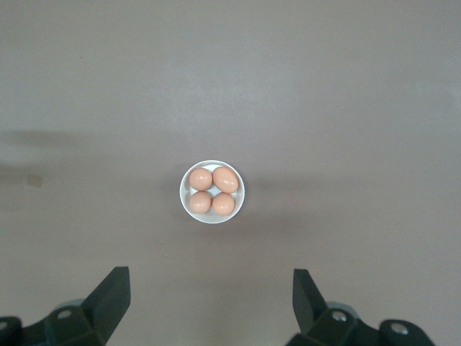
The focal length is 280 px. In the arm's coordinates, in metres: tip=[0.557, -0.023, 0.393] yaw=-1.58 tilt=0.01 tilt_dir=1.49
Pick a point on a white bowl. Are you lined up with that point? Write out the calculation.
White bowl: pixel (210, 216)
Going straight down, the gripper lands at: (226, 184)
Offset right in the image ≈ -0.029 m
Offset up in the image ≈ -0.060 m
Image right, in the arm's axes = (cos(yaw), sin(yaw)) = (cos(-1.58), sin(-1.58)) = (-0.009, -1.000)
Image up, in the arm's axes = (-sin(yaw), cos(yaw)) = (1.000, -0.009)
Move = offset right × image right + offset up × image up = -0.029 × (-0.009, -1.000) + (-0.060) × (1.000, -0.009) = (-0.060, 0.030) m
New position = tip + move = (0.557, -0.023) + (-0.060, 0.030) = (0.497, 0.007) m
Length of the move = √((-0.060)² + 0.030²) = 0.067 m
Lined up (within 0.02 m)? 0.067 ≥ 0.02, so no
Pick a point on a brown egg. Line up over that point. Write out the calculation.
Brown egg: pixel (225, 178)
Going straight down, the gripper lands at: (226, 184)
Offset right in the image ≈ -0.002 m
Offset up in the image ≈ 0.012 m
Image right, in the arm's axes = (cos(yaw), sin(yaw)) = (cos(-1.58), sin(-1.58)) = (-0.009, -1.000)
Image up, in the arm's axes = (-sin(yaw), cos(yaw)) = (1.000, -0.009)
Move = offset right × image right + offset up × image up = -0.002 × (-0.009, -1.000) + 0.012 × (1.000, -0.009) = (0.012, 0.002) m
New position = tip + move = (0.557, -0.023) + (0.012, 0.002) = (0.569, -0.021) m
Length of the move = √(0.012² + 0.002²) = 0.012 m
Lined up before moving (within 0.02 m)? 0.012 < 0.02, so yes
